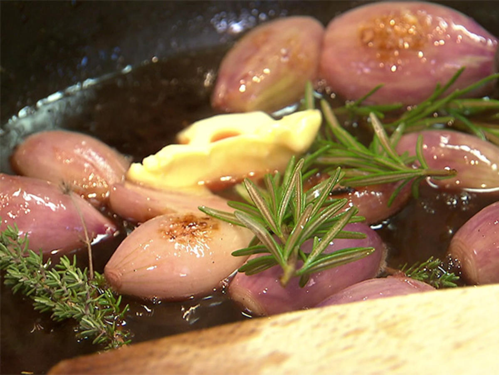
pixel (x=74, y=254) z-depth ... 11 inches
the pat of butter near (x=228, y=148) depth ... 11 inches
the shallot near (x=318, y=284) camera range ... 10 inches
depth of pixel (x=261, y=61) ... 13 inches
